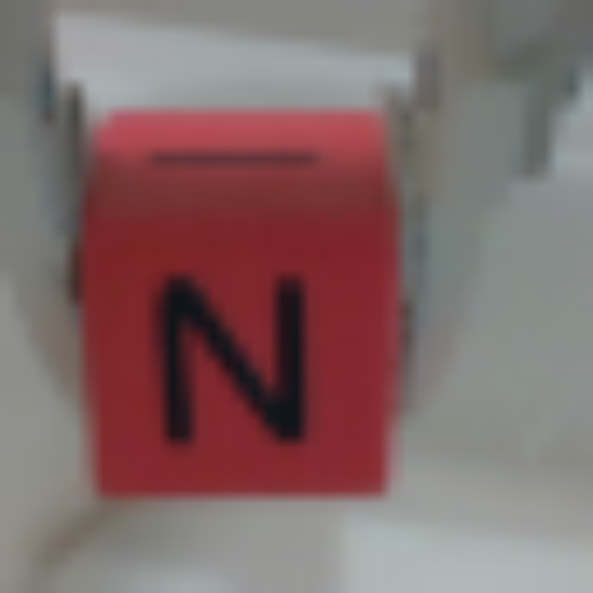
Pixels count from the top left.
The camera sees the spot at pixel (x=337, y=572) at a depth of 12.6 in.
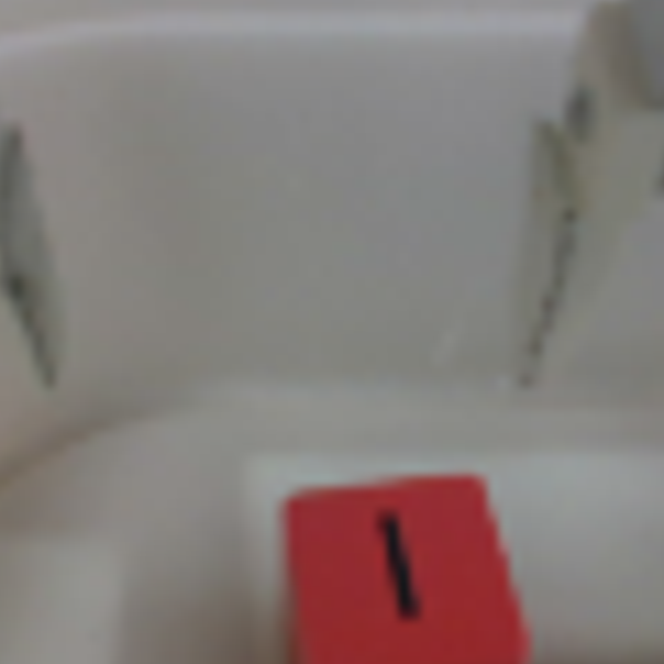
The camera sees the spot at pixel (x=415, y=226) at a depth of 9.3 in.
